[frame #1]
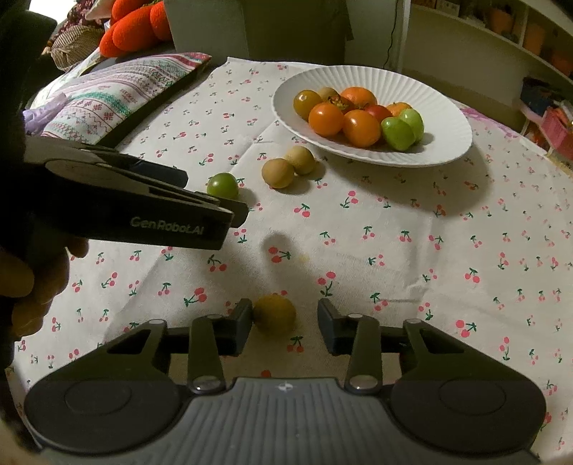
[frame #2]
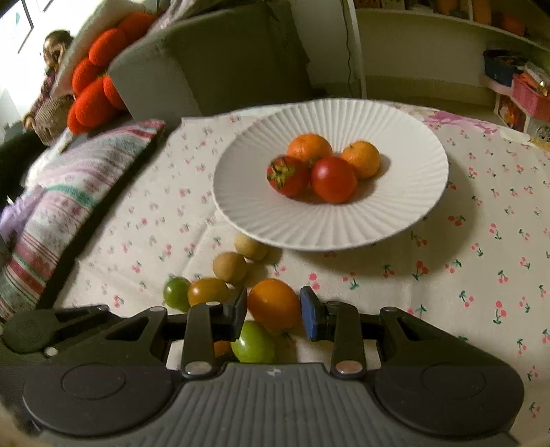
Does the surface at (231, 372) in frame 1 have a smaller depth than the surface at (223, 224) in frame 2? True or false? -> True.
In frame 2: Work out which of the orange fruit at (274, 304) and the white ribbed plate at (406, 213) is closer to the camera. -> The orange fruit.
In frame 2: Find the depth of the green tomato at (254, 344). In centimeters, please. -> 14.3 cm.
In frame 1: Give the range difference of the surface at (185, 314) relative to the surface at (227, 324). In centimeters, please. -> 7.1 cm.
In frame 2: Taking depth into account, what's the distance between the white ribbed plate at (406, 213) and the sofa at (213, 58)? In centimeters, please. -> 43.2 cm.
